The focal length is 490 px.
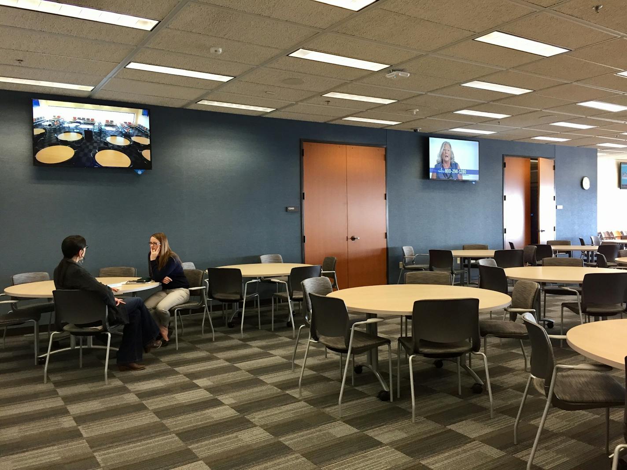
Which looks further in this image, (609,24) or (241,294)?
(241,294)

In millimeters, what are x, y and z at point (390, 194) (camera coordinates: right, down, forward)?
(1500, -795, 9500)

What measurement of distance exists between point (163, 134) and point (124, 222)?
143 centimetres

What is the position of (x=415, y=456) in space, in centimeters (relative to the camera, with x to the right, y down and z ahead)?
(59, 129, 282)

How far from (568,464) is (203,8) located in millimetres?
3984

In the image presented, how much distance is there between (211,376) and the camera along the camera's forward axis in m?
4.45

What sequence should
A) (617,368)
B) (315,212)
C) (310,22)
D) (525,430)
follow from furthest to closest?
(315,212)
(310,22)
(525,430)
(617,368)

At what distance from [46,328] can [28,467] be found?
4.07m

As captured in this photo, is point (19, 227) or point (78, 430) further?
point (19, 227)

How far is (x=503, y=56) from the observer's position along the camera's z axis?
16.7ft

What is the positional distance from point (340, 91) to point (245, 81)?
1.33m

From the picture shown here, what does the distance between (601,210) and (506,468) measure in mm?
15175

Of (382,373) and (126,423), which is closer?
(126,423)

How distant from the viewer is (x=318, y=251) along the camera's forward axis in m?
8.68

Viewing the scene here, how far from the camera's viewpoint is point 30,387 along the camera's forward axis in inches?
165

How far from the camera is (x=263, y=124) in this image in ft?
26.5

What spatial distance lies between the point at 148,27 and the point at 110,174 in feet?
10.3

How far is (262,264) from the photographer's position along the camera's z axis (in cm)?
716

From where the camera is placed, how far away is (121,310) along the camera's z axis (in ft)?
14.5

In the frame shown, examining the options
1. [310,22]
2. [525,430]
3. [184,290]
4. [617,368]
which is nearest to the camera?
[617,368]

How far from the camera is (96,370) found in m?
4.66

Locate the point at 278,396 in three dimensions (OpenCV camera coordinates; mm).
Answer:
(-275, 1285, 3873)

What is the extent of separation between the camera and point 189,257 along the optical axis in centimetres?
746
